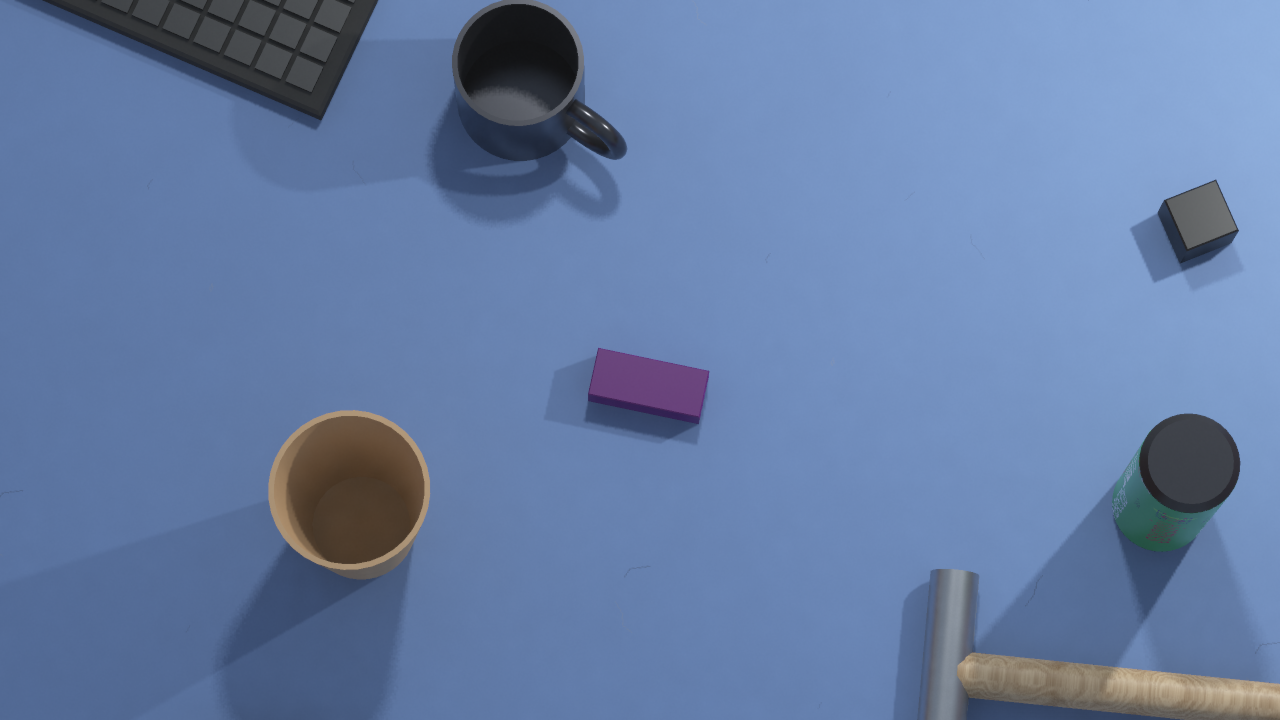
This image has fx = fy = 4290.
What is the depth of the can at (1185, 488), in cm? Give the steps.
Real span ≈ 5.1 cm
Endpoints: (1134, 455), (1216, 509)
Span in pixels = √((1216 − 1134)² + (509 − 455)²) = 98 px
Distance = focal length × real span / span in pixels = 4290 × 5.1 / 98 = 223.3 cm
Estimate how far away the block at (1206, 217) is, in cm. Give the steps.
Real span ≈ 3.7 cm
Endpoints: (1166, 233), (1229, 209)
Span in pixels = √((1229 − 1166)² + (233 − 209)²) = 67 px
Distance = focal length × real span / span in pixels = 4290 × 3.7 / 67 = 236.9 cm
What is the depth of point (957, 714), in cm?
232.5
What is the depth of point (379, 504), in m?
2.367
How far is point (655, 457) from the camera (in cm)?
237.8
